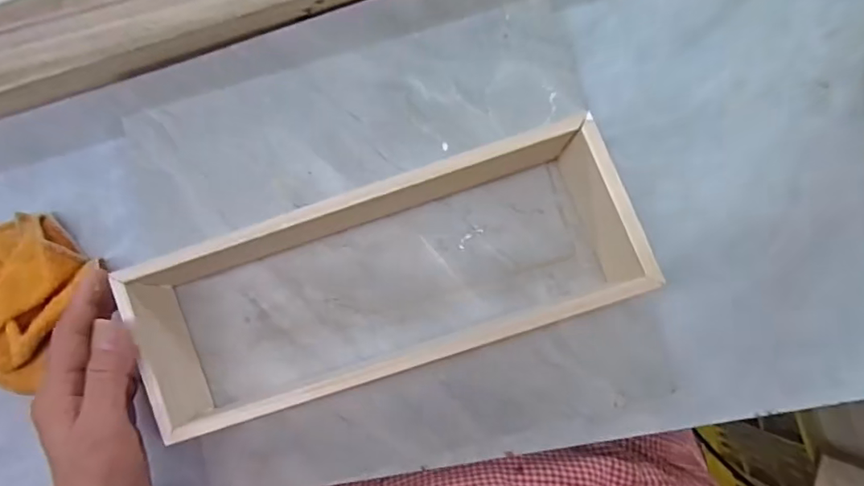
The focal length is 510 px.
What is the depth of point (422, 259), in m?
0.27
